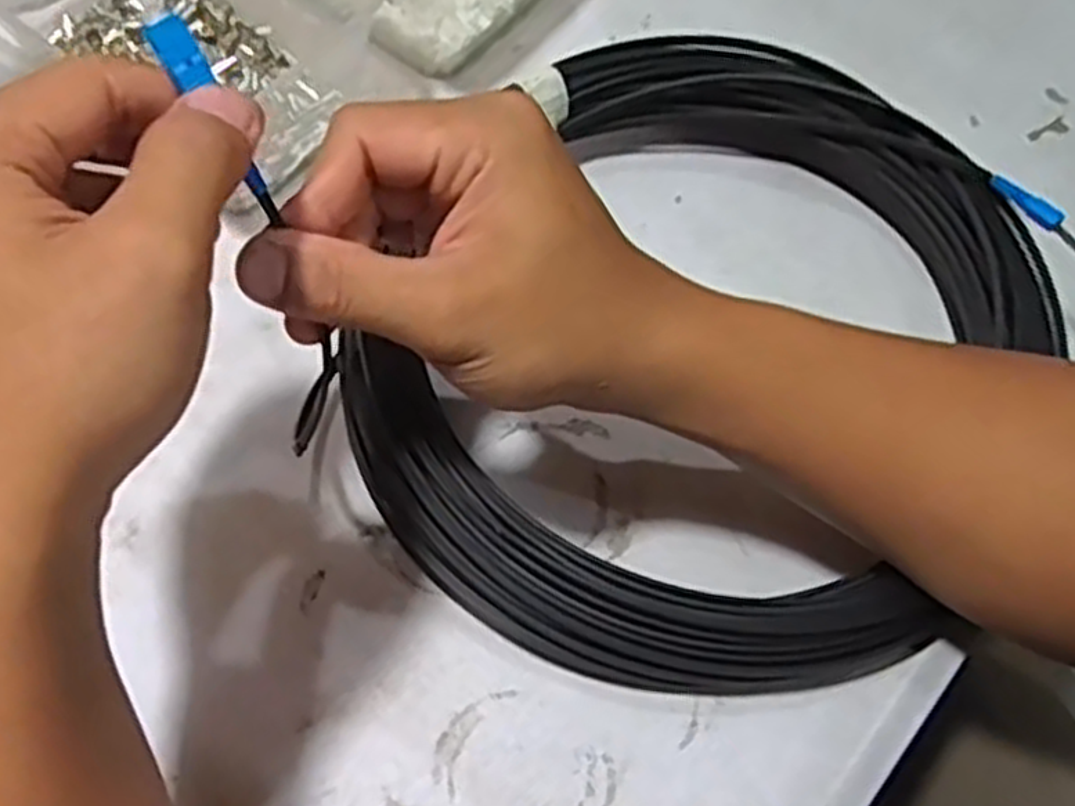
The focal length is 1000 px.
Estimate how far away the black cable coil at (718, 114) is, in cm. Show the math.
Endpoints: (335, 352), (1068, 352)
True size ~ 29.6 cm
Apparent size = 1068 - 335 = 733 px
Distance = focal length * true size / apparent size = 1000 * 29.6 / 733 = 40.4 cm
